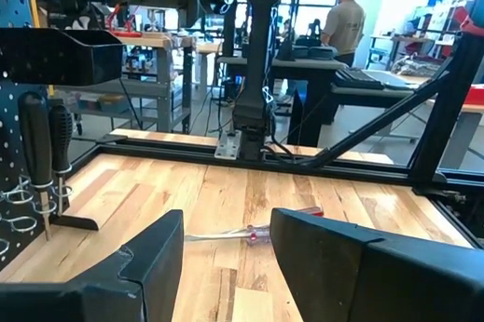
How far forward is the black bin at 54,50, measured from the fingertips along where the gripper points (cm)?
The fingertips would come level with the black bin at 54,50 after a forward move of 21.8 cm.

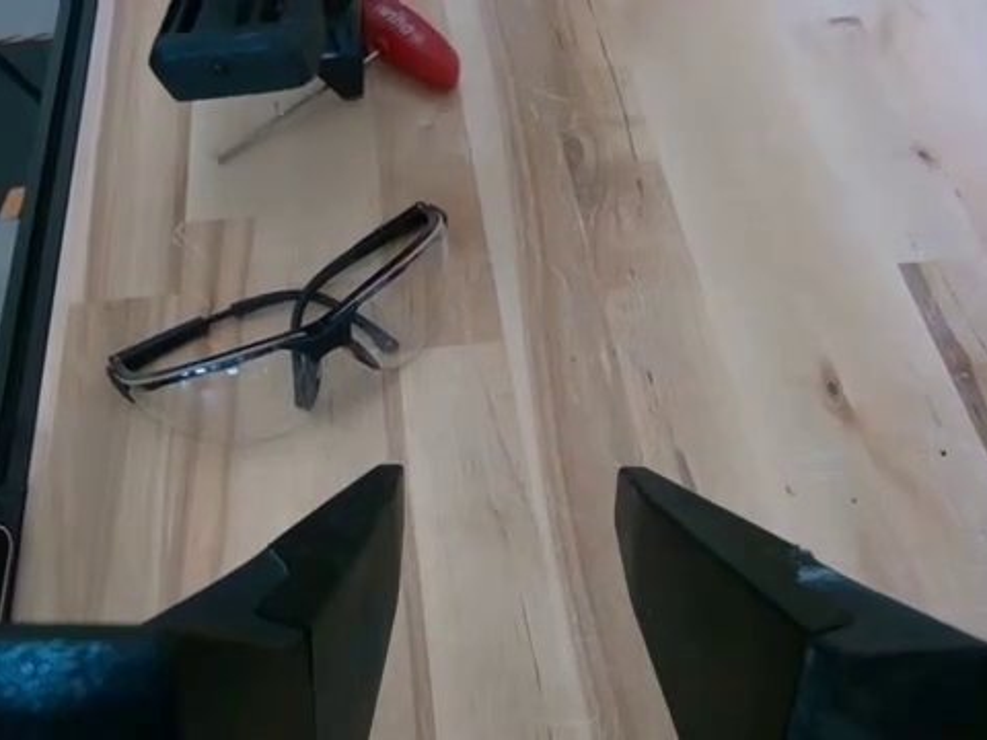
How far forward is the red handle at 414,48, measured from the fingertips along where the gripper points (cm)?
The fingertips would come level with the red handle at 414,48 after a forward move of 25.8 cm.

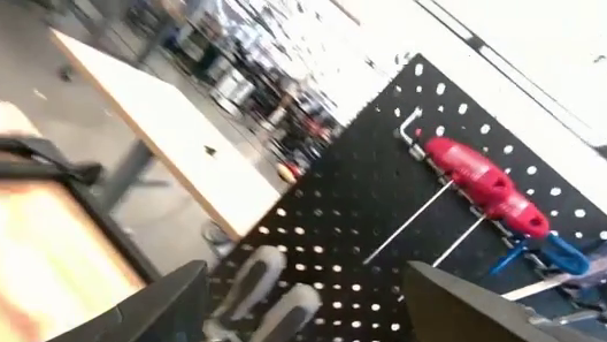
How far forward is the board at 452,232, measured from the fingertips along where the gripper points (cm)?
The fingertips would come level with the board at 452,232 after a forward move of 19.8 cm.

